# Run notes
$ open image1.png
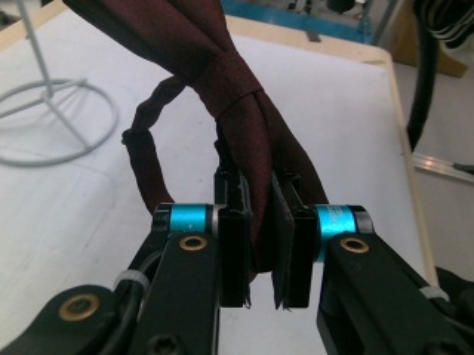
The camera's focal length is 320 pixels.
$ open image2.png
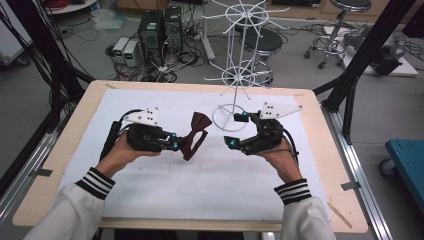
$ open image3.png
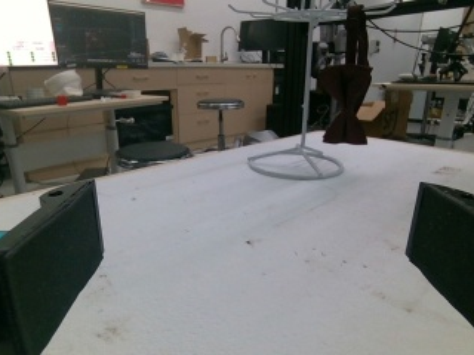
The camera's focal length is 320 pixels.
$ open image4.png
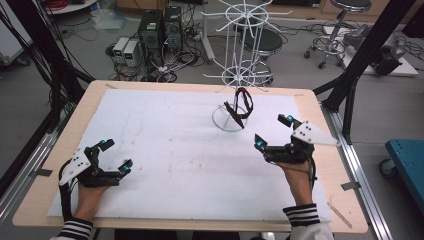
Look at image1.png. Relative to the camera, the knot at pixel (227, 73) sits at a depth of 3.5 inches.
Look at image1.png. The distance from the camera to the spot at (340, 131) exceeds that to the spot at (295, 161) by 11.0 inches.
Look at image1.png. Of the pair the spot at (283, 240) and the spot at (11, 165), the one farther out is the spot at (11, 165).
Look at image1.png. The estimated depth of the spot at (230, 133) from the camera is 3.5 inches.
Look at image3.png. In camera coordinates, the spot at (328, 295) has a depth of 8.1 inches.
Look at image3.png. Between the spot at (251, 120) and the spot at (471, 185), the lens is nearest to the spot at (471, 185).
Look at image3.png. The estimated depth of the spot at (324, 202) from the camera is 13.9 inches.
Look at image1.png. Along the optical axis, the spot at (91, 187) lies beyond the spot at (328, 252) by 8.1 inches.
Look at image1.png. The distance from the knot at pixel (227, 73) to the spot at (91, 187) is 9.0 inches.
